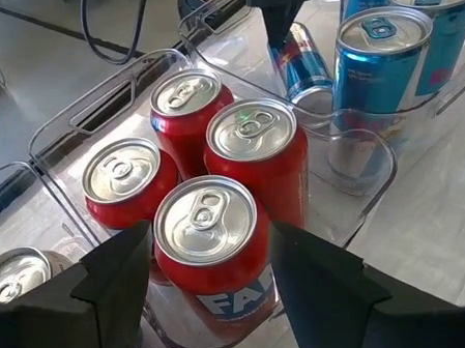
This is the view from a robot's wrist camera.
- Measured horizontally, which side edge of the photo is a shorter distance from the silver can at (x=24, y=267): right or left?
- Left.
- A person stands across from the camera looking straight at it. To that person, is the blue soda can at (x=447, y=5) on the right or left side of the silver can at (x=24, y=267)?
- Left.
